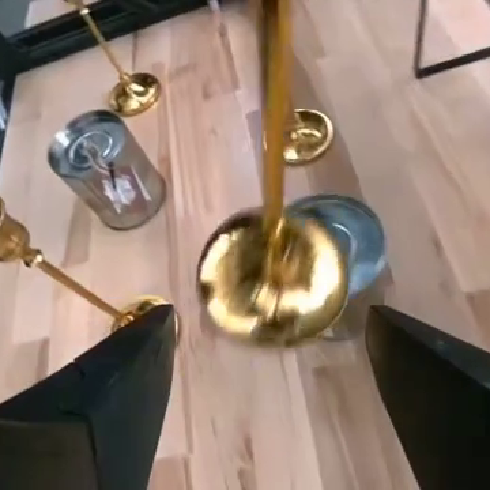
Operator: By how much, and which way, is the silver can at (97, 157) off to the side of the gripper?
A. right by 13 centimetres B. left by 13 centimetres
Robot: B.
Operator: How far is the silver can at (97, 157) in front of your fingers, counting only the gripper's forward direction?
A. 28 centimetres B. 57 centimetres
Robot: A.
